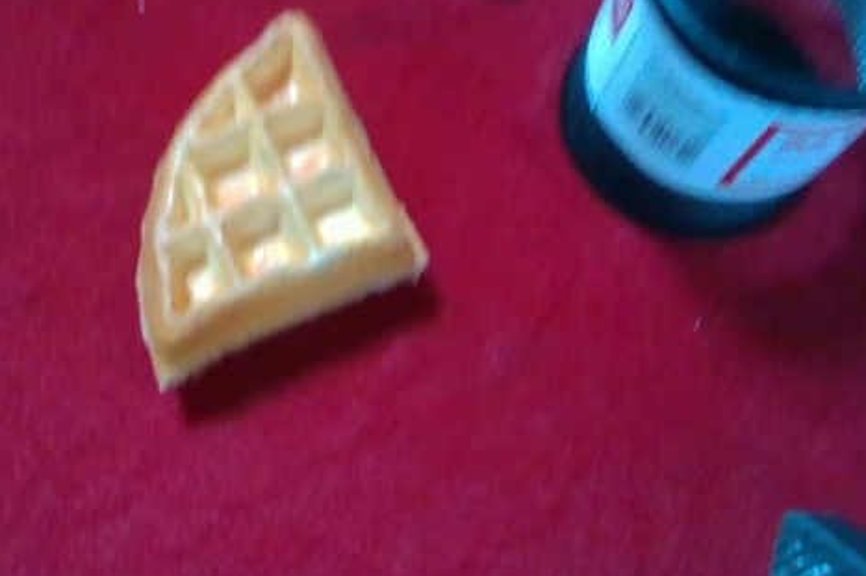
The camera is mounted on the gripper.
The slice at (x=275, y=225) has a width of 0.07m.
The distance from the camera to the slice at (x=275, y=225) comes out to 0.31m.
